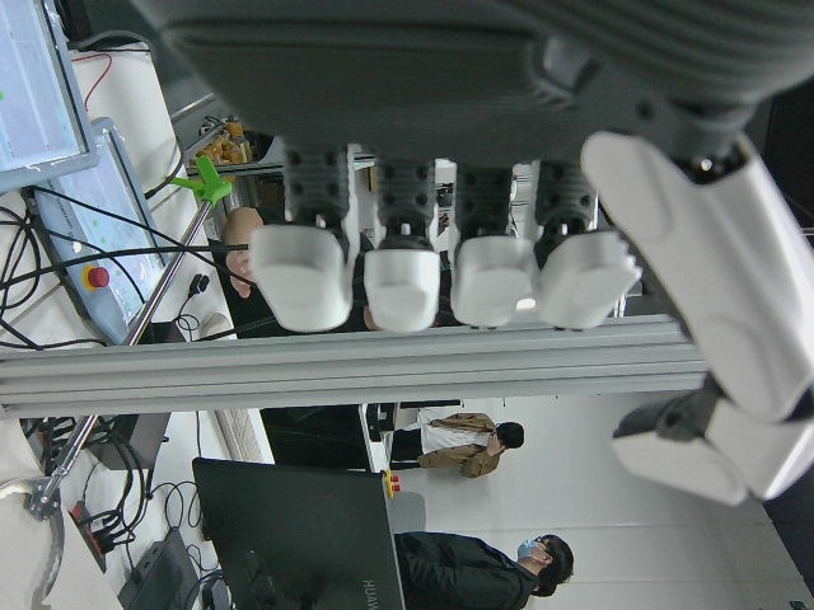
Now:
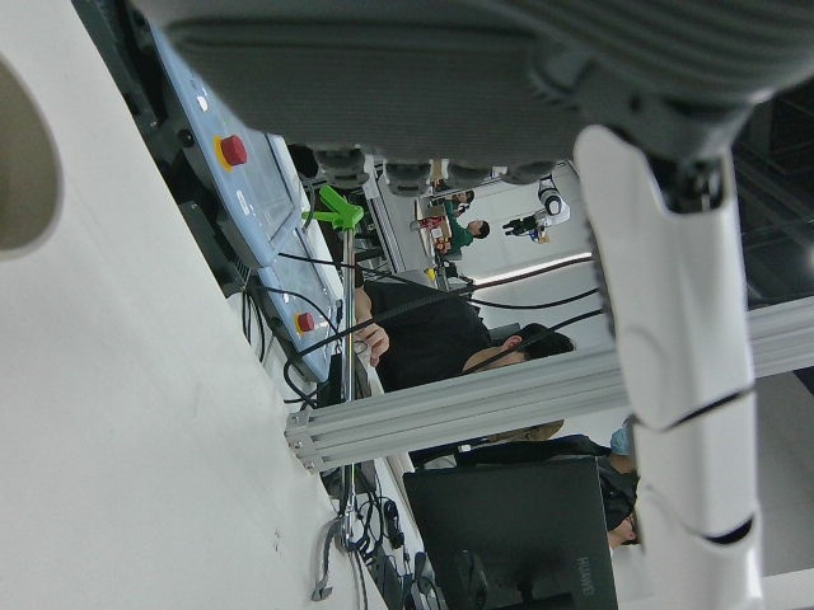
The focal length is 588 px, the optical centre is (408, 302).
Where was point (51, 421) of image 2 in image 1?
out of view
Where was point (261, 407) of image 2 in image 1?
out of view
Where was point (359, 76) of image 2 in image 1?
on the gripper
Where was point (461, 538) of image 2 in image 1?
[248, 537]
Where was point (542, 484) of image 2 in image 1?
[329, 493]
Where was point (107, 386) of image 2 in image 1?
out of view
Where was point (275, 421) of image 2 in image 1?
out of view
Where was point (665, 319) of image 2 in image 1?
moved
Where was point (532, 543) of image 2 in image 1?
[319, 555]
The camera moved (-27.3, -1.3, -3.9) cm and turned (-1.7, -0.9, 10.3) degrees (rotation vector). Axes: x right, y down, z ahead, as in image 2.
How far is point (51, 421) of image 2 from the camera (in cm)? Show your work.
In image 1: out of view, so can't triangulate
Depth by eye ≈ 31.5 cm
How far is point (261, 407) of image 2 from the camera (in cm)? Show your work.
In image 1: out of view, so can't triangulate
Depth by eye ≈ 57.3 cm
